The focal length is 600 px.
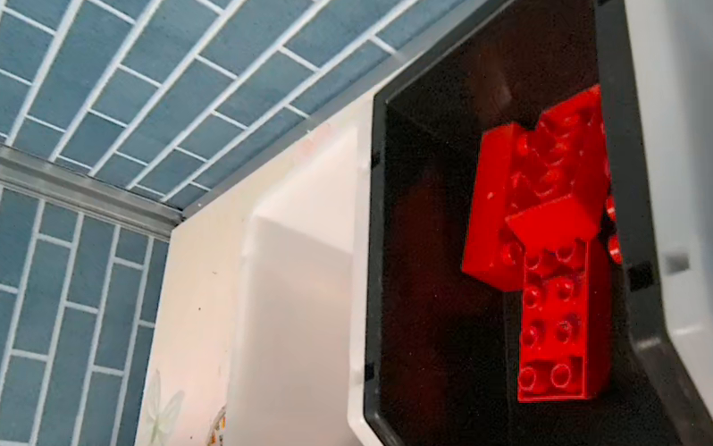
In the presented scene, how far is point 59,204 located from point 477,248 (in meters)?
0.614

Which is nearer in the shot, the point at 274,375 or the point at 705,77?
the point at 705,77

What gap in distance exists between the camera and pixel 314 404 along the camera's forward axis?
13.60 inches

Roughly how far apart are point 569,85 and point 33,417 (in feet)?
2.128

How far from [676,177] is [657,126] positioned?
0.016m

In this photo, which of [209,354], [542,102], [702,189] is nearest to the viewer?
[702,189]

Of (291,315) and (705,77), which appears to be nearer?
(705,77)

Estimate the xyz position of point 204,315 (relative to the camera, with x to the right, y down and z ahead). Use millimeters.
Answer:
(-145, 88, 594)

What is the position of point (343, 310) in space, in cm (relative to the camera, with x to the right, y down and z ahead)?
(-0.7, 5.4, 38.0)

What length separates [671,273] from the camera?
0.146m

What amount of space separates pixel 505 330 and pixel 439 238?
53 mm

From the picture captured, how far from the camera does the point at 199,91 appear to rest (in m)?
0.564

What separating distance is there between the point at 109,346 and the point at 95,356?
1.9cm

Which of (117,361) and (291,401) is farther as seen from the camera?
(117,361)

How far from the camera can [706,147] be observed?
0.167 m

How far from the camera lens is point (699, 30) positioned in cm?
19.3

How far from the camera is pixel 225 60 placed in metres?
0.522

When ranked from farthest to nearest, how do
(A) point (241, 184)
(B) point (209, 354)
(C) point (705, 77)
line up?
(A) point (241, 184), (B) point (209, 354), (C) point (705, 77)

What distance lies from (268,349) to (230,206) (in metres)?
0.295

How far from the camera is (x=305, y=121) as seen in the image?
1.885 feet

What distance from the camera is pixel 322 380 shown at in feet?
1.163

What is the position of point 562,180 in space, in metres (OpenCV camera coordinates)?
(0.081, -0.014, 0.236)

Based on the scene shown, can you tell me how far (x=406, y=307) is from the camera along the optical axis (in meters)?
0.247
